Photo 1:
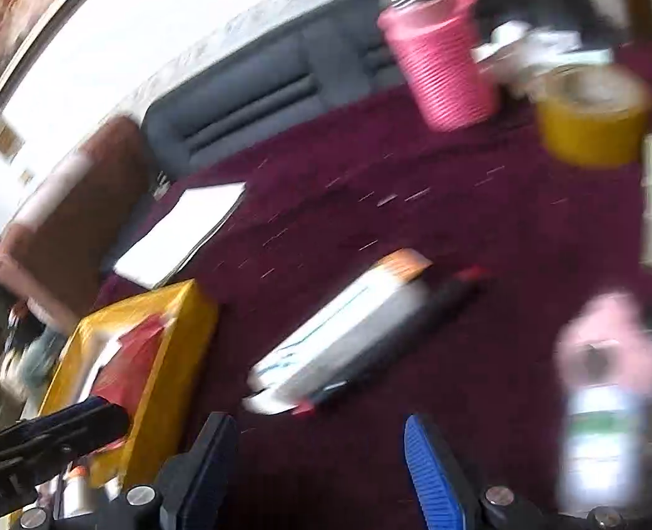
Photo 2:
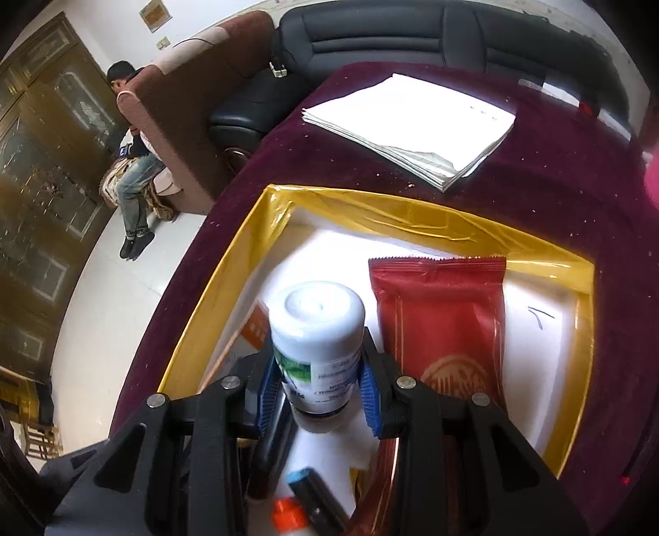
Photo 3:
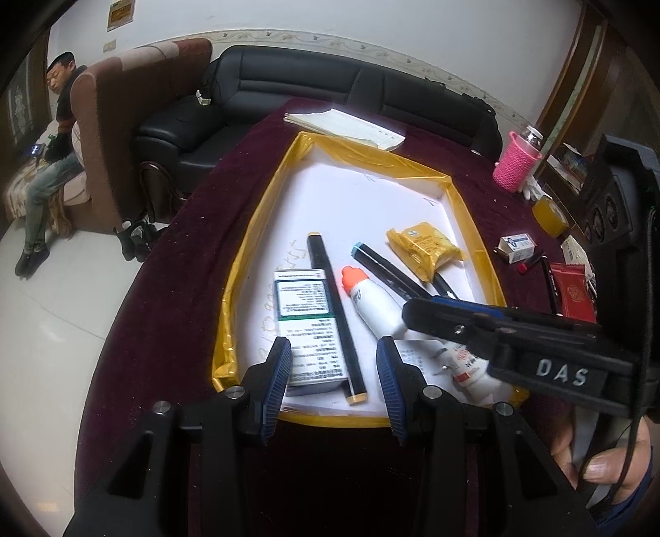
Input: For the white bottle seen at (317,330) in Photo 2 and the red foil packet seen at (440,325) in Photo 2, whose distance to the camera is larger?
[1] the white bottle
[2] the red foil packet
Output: 2
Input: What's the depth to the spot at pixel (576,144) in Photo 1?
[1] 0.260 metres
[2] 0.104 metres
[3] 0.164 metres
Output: 1
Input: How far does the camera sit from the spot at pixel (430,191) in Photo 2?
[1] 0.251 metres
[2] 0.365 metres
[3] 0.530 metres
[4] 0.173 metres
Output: 4
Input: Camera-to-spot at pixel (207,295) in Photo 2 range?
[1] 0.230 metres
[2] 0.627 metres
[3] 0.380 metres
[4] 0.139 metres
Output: 4
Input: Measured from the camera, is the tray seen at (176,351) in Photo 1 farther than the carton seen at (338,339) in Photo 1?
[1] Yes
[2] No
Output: 1
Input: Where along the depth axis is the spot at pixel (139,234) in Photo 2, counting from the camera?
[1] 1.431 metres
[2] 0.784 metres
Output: 1
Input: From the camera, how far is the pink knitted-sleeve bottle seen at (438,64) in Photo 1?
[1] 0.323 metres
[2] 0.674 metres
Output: 1
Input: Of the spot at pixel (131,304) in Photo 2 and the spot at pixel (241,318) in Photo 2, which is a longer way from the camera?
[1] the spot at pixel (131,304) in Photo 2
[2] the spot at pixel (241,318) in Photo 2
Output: 1
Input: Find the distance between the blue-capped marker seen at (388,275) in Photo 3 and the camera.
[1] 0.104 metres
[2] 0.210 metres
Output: 2
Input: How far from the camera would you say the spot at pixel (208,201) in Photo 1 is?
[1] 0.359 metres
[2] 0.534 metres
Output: 2
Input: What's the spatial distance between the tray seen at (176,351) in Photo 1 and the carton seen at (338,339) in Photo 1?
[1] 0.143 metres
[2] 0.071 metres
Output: 1
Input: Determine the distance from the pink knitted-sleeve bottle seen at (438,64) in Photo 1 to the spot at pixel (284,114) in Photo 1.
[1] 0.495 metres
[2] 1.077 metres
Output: 2
